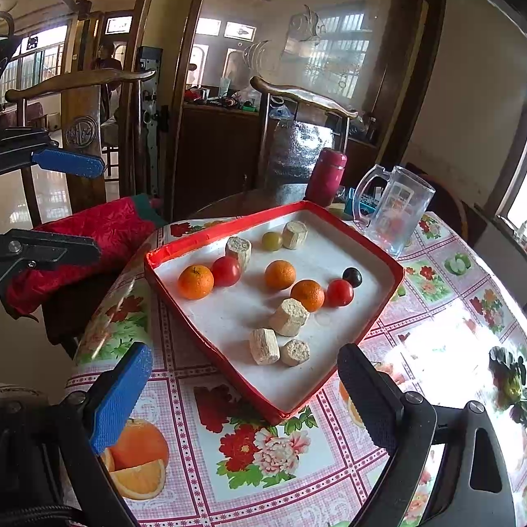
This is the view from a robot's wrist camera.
Input: In the picture, would the dark round fruit located at <350, 274> be moved right or left to get to the red tomato located at <226, 269>?
Output: left
Input: To reach where the pale beige chunk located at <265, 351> sits, must the dark round fruit located at <350, 274> move closer to the camera or farther from the camera?
Output: closer
Input: Do you think the pale beige chunk is narrow enough for the gripper fingers if they open to 1 centimeter?
Output: no
Input: Seen from the wrist camera, is moving the dark round fruit located at <350, 274> toward the pale beige chunk a move to the right or to the left?
Output: left
Input: Is the red-rimmed white tray located at <221, 319> on the right-hand or left-hand side of the dark round fruit located at <350, 274> in this picture?
Output: left
